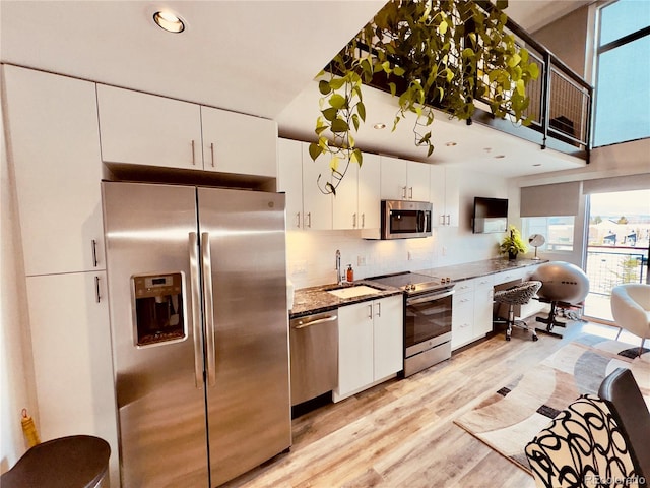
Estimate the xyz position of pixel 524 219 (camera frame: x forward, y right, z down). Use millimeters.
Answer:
(5133, 3880, -484)

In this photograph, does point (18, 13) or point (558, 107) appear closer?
point (18, 13)

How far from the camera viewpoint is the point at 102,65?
121cm

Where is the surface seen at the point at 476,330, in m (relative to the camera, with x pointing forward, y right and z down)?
(3.47, 2.00, 1.14)

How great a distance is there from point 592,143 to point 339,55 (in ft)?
15.2

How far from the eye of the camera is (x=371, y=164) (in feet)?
8.96

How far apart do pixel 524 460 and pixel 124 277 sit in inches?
108

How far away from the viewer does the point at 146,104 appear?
145cm

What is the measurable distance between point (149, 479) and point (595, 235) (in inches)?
247

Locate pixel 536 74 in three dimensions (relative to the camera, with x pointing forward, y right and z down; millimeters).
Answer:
(2031, 1629, -1301)

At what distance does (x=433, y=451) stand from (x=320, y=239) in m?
1.99

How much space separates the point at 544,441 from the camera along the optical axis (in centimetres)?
80

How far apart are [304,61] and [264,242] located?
992 mm

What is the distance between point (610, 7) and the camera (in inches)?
162

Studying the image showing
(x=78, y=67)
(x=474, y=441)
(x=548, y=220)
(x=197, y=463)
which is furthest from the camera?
(x=548, y=220)

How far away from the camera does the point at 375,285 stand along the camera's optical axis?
2869mm

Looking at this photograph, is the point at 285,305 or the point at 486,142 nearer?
the point at 285,305

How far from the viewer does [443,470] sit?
1.76 metres

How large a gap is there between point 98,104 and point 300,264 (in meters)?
1.89

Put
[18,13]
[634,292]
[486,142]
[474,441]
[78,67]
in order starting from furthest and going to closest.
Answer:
[634,292] > [486,142] > [474,441] > [78,67] > [18,13]

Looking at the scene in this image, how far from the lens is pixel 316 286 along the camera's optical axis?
112 inches

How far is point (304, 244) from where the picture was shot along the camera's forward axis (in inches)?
108

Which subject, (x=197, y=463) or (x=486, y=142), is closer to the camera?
(x=197, y=463)
